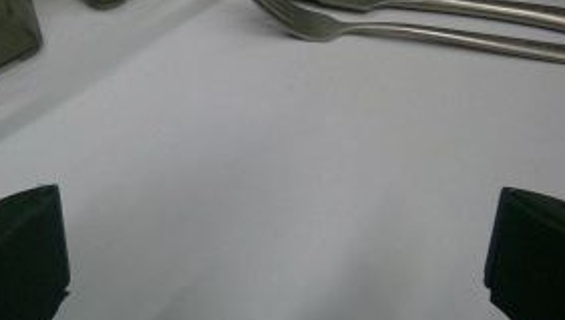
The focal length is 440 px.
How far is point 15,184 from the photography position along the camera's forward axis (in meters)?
0.142

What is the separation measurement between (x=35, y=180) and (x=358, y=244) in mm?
115

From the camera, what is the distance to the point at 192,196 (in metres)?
0.152

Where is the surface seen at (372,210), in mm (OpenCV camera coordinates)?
(32, 18, 163)

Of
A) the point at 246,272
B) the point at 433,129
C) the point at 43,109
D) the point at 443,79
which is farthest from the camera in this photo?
the point at 443,79

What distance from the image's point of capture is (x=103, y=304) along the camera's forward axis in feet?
0.405

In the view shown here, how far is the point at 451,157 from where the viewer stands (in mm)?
186

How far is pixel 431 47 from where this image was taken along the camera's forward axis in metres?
0.232

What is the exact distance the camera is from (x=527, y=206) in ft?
0.273

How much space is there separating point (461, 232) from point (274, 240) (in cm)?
6.9

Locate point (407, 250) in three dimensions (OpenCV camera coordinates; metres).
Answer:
(0.043, 0.031, 0.155)

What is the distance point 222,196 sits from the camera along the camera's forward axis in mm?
155

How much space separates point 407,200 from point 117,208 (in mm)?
106

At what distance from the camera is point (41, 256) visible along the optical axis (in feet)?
0.229

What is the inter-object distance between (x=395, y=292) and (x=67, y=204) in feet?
0.370

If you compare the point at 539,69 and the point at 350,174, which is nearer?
the point at 350,174

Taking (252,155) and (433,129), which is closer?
(252,155)
